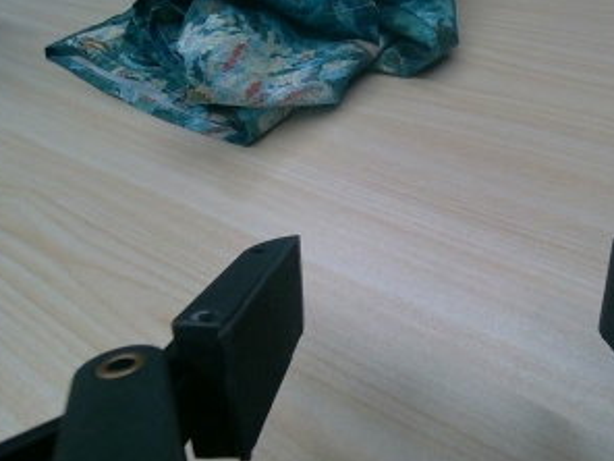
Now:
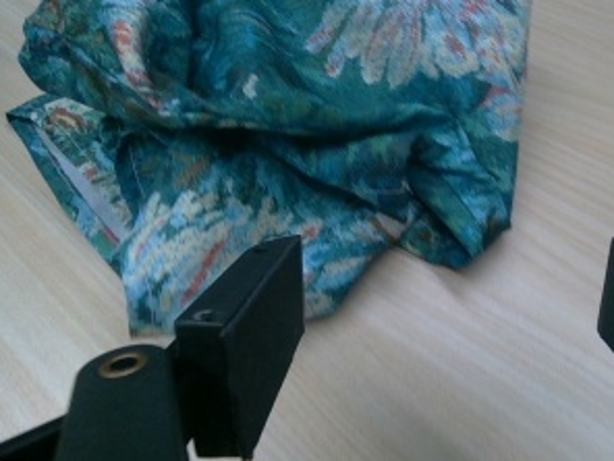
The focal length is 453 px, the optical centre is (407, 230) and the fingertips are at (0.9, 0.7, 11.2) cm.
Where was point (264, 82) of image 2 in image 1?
out of view
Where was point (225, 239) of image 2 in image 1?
[245, 44]
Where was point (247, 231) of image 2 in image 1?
[260, 46]
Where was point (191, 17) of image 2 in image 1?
out of view
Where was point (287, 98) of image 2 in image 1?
out of view
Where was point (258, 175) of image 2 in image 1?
[261, 18]
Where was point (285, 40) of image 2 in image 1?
out of view
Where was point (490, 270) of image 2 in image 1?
[450, 74]
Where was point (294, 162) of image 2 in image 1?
[287, 2]
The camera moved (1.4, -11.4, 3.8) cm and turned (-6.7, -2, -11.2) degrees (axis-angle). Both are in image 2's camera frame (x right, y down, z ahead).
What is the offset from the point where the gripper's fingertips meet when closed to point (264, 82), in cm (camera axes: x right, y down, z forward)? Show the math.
Match in image 1: out of view, so can't triangulate
Depth: about 14.1 cm
Right of the camera = (x - centre x) * depth / focal length = (264 - 407) * 14.1 / 453 = -4.5 cm
Down from the camera = (y - centre y) * depth / focal length = (82 - 230) * 14.1 / 453 = -4.6 cm
From the fingertips = (right, down, depth) - fingertips = (-4.5, -4.6, 14.1) - (0.9, 0.7, 11.2) = (-5.4, -5.3, 2.9) cm
Would closing now pinch that exact spot? no
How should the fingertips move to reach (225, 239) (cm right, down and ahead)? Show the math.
Match in image 1: (245, 44)
Lens distortion: small
Without the rotation = (245, 44) rotated by (6.7, 2, 11.2) degrees = (299, -47)
Disparity in y = -47 - 239 = -286 px
Pixels from centre = -47 - 230 = -277 px
Depth = (focal length * move down - pixels from centre * move ahead) / disparity = (453 * (-11.4) - (-277) * 3.8) / (-286) = (-5164.2 - (-1052.6)) / (-286) = -4111.6 / (-286) = 14.4 cm
Right of the camera = (x - centre x) * depth / focal length = (225 - 407) * 14.4 / 453 = -5.8 cm
Down from the camera = (y - centre y) * depth / focal length = (239 - 230) * 14.4 / 453 = 0.3 cm
From the fingertips = (right, down, depth) - fingertips = (-5.8, 0.3, 14.4) - (0.9, 0.7, 11.2) = (-6.7, -0.4, 3.2) cm
Would closing now pinch that exact spot? no
